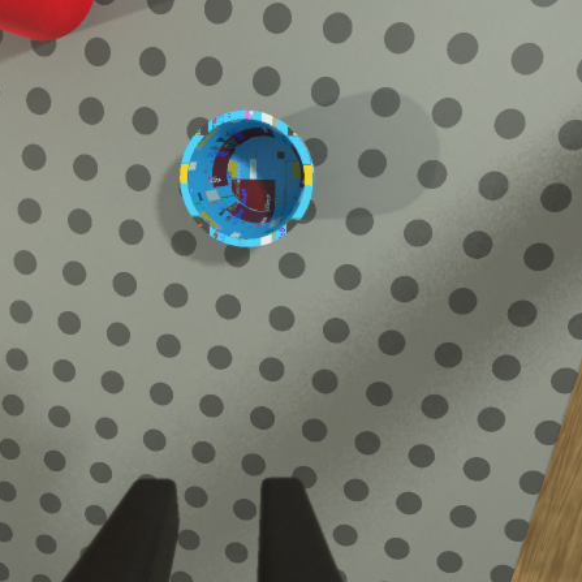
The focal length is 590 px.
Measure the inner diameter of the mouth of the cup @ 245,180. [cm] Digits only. 6.9
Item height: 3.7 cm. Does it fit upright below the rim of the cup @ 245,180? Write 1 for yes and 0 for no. 1
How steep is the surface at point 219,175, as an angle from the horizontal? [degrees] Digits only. 78
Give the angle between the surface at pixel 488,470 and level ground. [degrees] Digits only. 0
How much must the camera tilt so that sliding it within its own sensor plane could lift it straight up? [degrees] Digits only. 75
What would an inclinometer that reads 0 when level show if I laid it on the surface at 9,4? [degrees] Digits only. 90
